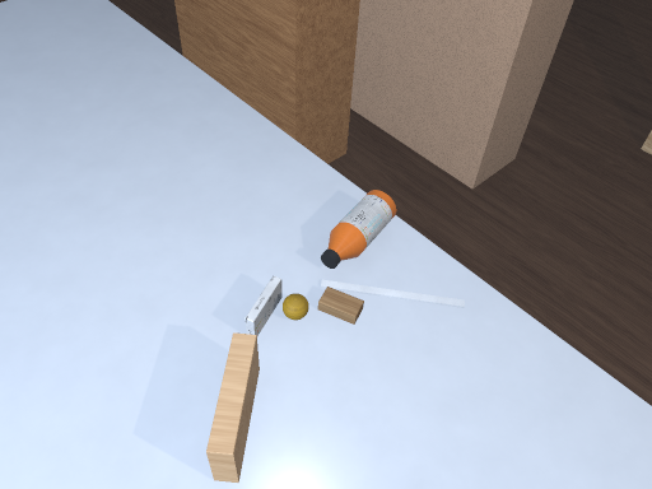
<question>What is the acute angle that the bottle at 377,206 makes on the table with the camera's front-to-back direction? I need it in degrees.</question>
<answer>32</answer>
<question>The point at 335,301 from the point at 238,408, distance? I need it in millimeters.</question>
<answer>250</answer>
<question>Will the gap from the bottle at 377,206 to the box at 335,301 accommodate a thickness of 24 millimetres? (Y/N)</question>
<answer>Y</answer>
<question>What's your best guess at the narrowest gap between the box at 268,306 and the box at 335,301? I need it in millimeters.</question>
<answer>60</answer>
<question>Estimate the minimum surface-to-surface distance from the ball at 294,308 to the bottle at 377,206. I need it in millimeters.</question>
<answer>74</answer>
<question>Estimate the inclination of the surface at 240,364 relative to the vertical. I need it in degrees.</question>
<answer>90</answer>
